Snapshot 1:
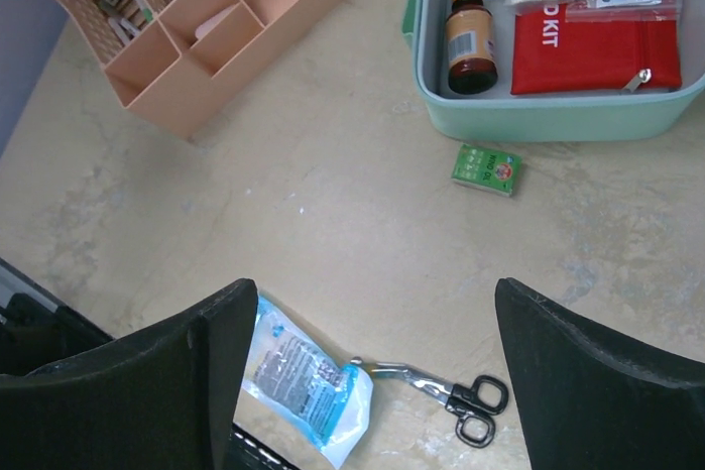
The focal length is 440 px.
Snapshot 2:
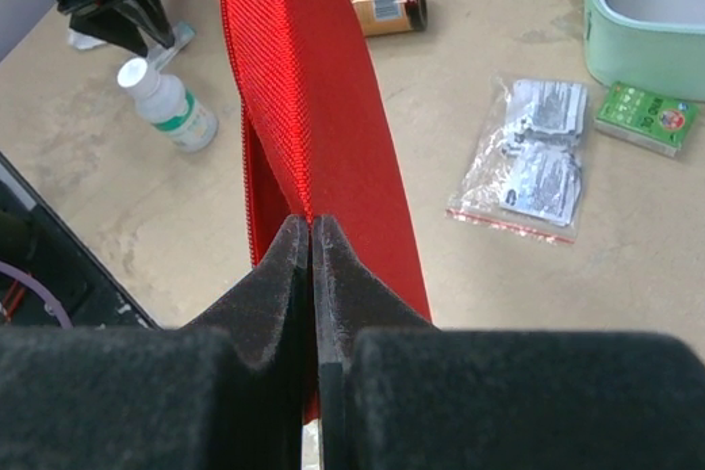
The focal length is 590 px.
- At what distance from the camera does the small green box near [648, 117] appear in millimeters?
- 395 millimeters
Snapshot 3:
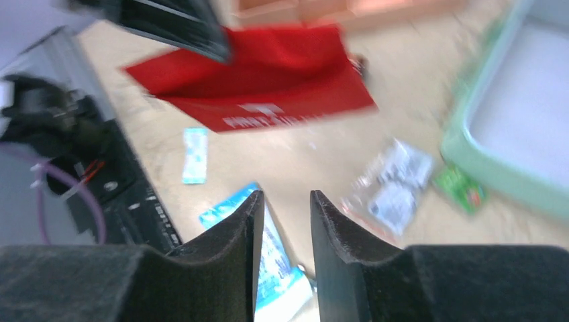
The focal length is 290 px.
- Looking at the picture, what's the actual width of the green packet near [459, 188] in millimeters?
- 33 millimeters
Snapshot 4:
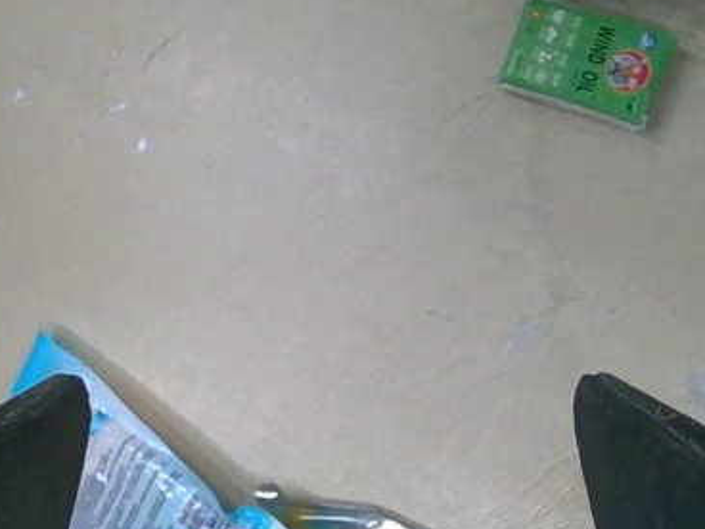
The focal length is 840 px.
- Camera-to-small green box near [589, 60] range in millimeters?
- 303 millimeters
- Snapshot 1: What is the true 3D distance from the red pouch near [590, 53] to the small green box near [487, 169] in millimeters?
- 130 millimeters
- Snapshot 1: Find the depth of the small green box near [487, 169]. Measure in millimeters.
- 398 millimeters
